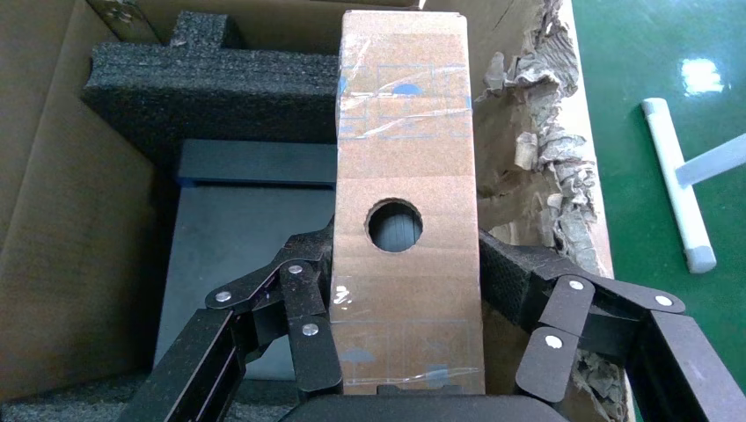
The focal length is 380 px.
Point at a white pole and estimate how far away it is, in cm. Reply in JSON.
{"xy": [698, 248], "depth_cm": 120.7}
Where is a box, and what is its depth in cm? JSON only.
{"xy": [86, 214], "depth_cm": 32.0}
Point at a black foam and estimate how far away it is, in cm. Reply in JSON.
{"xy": [198, 88], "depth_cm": 31.1}
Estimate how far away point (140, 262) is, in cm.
39.7
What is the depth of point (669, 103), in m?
1.44
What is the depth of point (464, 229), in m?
0.13
